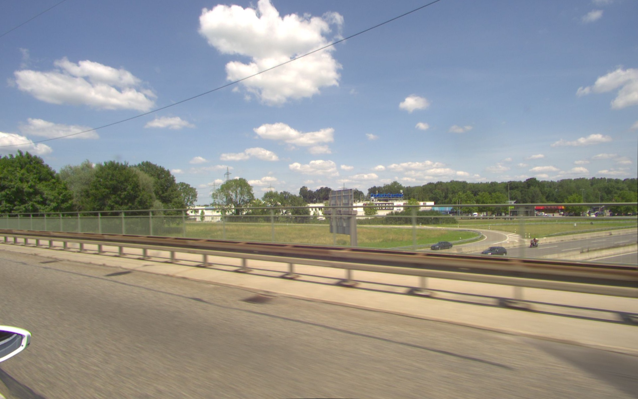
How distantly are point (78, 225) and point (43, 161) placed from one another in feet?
124

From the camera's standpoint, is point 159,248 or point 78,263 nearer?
point 159,248

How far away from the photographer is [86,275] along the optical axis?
24.7 ft

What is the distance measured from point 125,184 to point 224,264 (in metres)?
66.3

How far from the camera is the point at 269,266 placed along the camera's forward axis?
7967 mm

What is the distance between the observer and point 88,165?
247 ft

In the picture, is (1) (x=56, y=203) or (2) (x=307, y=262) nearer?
(2) (x=307, y=262)

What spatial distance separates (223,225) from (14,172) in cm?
4638

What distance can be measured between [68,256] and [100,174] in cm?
6343

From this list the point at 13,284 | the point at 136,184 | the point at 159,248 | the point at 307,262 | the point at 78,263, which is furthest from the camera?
the point at 136,184

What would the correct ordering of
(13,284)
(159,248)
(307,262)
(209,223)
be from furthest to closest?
(209,223)
(159,248)
(13,284)
(307,262)

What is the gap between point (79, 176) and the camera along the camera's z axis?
235ft

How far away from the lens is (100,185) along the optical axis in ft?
206

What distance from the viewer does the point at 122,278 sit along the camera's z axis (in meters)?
7.20

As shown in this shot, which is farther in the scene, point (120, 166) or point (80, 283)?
point (120, 166)

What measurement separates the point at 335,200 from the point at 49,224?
22.2m

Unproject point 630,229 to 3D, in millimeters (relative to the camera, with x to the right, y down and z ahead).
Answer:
(6038, 448, 6335)

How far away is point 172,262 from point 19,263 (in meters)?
4.99

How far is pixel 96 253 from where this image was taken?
10798 mm

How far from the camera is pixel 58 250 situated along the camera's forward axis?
1283 centimetres

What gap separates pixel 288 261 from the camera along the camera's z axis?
619cm

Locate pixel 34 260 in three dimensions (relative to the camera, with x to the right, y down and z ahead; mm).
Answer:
(-8783, 1636, 10044)

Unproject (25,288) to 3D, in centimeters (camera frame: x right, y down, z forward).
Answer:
(-579, 156, 641)
